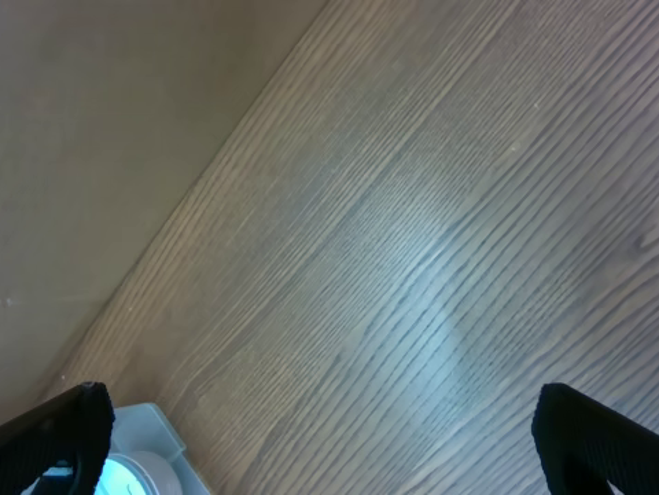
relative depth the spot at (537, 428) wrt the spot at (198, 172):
-414 mm
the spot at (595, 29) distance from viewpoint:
385 mm
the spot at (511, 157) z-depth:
400 mm
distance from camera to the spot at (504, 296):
392 mm
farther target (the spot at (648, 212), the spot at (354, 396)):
The spot at (354, 396)
